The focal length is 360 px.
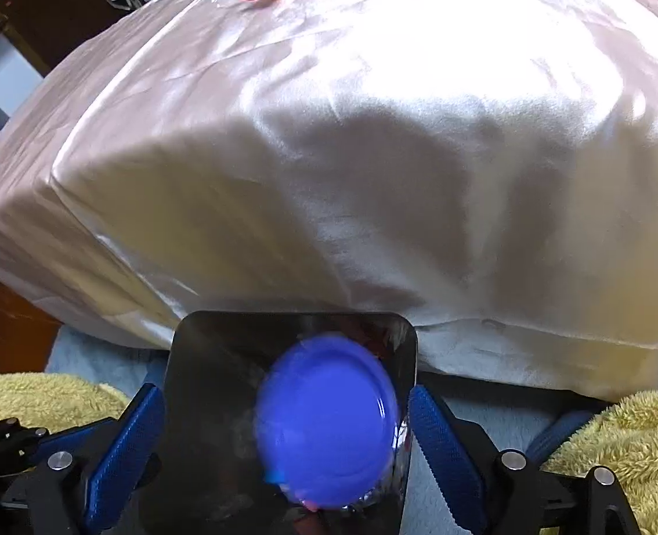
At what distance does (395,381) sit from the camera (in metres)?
0.217

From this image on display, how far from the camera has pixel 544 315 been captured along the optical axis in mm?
196

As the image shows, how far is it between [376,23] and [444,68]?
5.8 centimetres

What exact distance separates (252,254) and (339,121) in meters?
0.104

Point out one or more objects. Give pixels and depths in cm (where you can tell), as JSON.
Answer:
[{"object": "bin", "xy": [197, 499], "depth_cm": 19.9}, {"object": "cup", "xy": [327, 420]}]

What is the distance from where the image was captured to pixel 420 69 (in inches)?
4.52

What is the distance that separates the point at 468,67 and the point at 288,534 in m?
0.260

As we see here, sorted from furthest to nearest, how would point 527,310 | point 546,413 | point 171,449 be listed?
point 546,413, point 171,449, point 527,310

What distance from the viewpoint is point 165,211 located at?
181mm

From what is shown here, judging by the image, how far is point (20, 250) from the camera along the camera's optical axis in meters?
0.258

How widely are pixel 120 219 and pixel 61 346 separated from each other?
643mm

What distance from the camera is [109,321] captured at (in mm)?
353

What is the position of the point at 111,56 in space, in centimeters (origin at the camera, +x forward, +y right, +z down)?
(29.2, -22.9, -24.4)

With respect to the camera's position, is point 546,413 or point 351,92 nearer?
point 351,92

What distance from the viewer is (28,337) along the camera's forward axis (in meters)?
0.732

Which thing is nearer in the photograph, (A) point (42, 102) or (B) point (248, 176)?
(B) point (248, 176)

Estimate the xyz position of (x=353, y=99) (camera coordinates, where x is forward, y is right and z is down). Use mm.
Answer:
(118, 10, -60)

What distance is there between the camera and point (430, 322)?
0.241 meters
